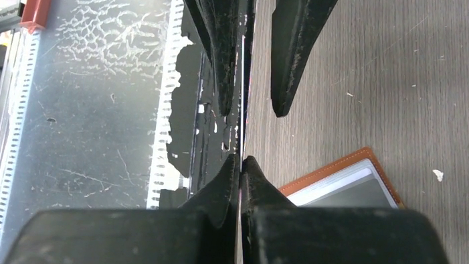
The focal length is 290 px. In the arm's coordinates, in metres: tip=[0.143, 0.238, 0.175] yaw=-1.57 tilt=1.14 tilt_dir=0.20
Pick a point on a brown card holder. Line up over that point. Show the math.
Brown card holder: pixel (364, 153)
Going straight down, the gripper lands at: (306, 176)
Error right in the image: about 0.056 m
Error up in the image: about 0.020 m
Image right, in the arm's axes = (cos(yaw), sin(yaw)) = (cos(-1.57), sin(-1.57)) = (0.001, -1.000)
Image up, in the arm's axes = (-sin(yaw), cos(yaw)) = (1.000, 0.001)
Move = error right * image right + error up * image up = 0.056 * (0.001, -1.000) + 0.020 * (1.000, 0.001) = (0.020, -0.056) m
Target = tip + move = (0.143, 0.238) + (0.020, -0.056) = (0.163, 0.182) m
Length of the move = sqrt(0.020^2 + (-0.056)^2) = 0.059 m
Lined up before moving (within 0.02 m)? 0.059 >= 0.02, so no
